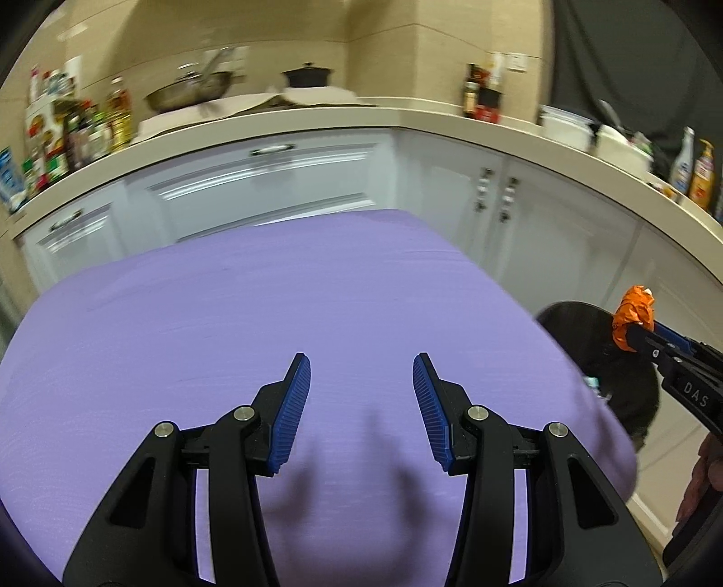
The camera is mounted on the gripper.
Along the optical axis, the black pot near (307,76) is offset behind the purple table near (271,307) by 485 mm.
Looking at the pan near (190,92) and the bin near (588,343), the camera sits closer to the bin.
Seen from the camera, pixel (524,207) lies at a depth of 549 mm.
